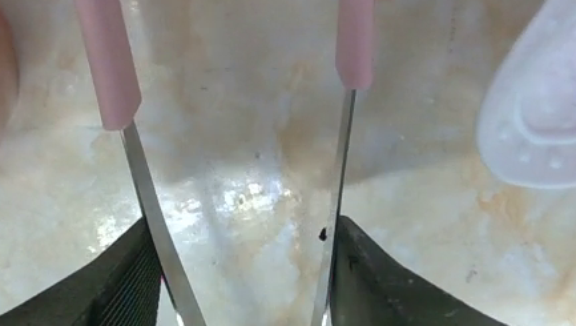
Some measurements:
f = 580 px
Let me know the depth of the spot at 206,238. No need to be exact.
170mm from the camera.
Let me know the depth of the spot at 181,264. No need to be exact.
173mm from the camera.
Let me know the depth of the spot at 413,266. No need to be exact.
177mm from the camera.
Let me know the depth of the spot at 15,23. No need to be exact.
139mm from the camera.
